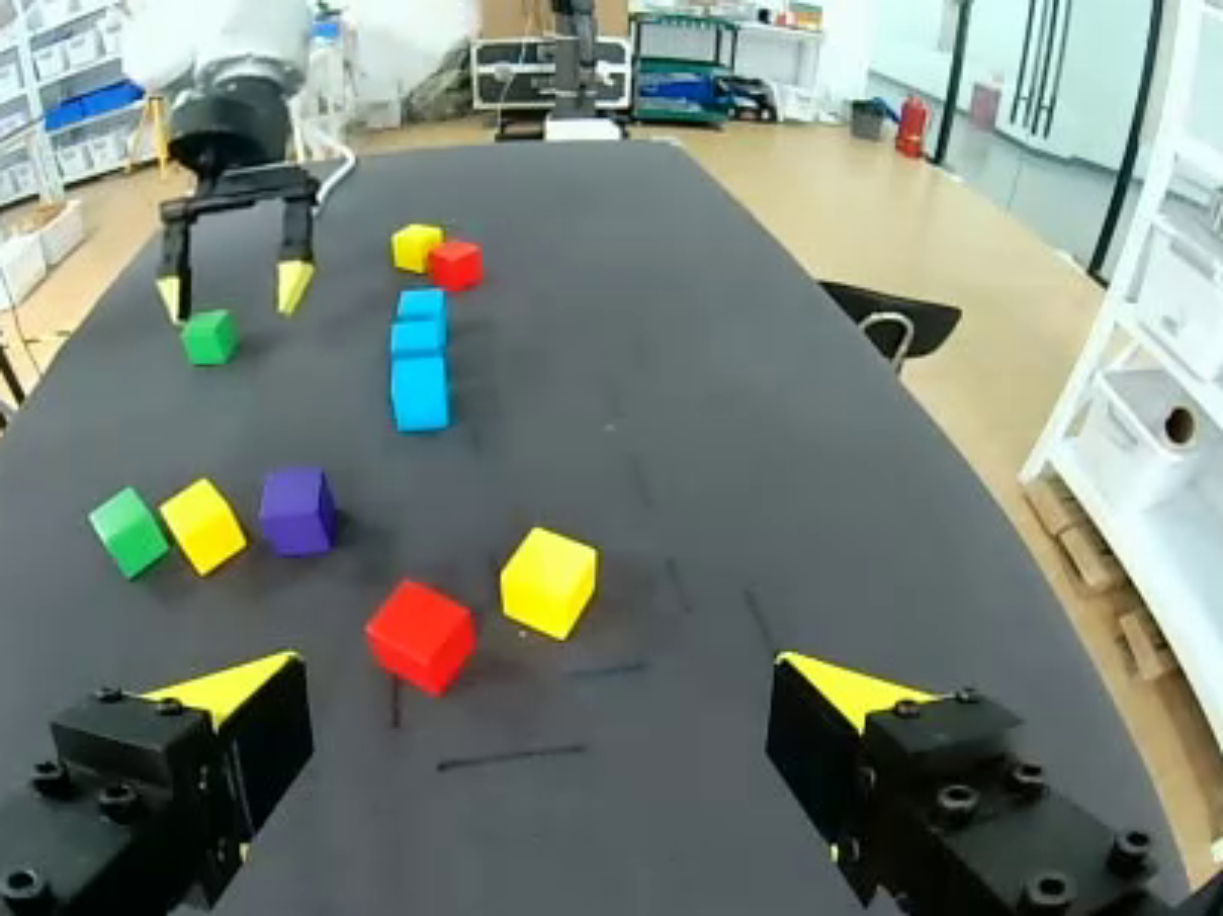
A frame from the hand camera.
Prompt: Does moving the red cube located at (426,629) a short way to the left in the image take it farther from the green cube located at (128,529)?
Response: no

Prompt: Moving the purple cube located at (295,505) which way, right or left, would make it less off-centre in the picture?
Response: right

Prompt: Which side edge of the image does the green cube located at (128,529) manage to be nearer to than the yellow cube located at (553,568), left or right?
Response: left

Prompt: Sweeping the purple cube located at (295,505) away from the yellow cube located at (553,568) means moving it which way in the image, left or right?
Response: left

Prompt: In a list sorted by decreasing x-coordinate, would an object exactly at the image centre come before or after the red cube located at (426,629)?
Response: before

